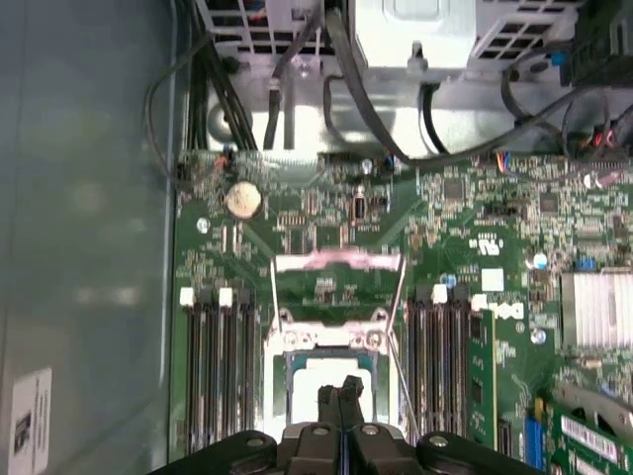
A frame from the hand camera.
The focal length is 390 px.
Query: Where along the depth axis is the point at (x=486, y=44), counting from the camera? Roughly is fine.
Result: 23 cm.
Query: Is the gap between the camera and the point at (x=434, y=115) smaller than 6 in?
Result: No.
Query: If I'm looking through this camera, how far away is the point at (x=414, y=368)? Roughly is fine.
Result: 22 cm.
